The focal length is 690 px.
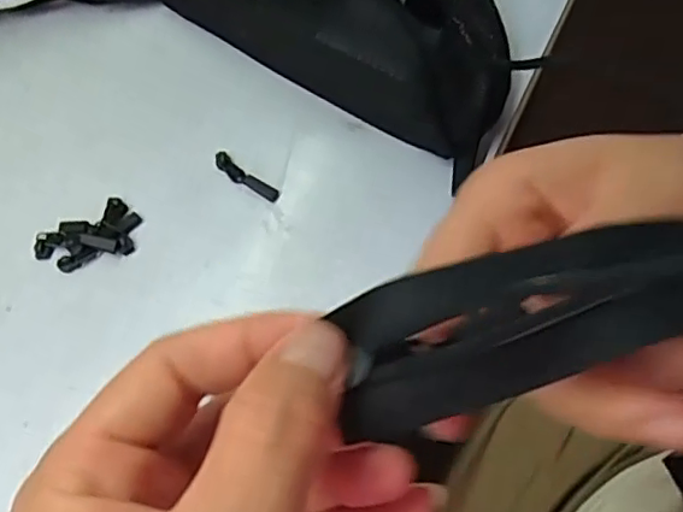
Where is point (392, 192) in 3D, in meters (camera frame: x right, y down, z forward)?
(0.033, -0.042, 0.461)

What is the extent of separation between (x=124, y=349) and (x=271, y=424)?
302 millimetres

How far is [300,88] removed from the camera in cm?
50.4

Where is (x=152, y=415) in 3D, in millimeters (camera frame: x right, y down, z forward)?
(-43, 37, 157)

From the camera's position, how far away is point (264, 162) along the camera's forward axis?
1.555ft

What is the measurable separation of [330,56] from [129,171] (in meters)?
0.157

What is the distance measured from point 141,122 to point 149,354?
0.356 meters

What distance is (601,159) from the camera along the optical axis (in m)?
0.209

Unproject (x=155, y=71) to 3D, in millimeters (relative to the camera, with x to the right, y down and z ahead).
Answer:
(-137, -136, 508)

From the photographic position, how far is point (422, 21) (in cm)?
46.0

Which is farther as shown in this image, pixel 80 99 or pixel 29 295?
pixel 80 99

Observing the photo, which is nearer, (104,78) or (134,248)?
(134,248)

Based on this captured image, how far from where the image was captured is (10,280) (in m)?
0.433

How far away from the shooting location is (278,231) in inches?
17.86

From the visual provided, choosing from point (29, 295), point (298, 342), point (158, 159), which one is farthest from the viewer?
point (158, 159)

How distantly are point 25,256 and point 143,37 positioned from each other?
19.5 centimetres

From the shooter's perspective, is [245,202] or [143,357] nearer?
[143,357]

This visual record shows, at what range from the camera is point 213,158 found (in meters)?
0.474

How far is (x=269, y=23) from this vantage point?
48.4 centimetres

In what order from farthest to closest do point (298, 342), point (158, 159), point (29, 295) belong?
point (158, 159) → point (29, 295) → point (298, 342)

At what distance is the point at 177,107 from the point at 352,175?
13.7 cm

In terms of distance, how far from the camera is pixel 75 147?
482 mm

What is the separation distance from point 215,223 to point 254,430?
0.336m
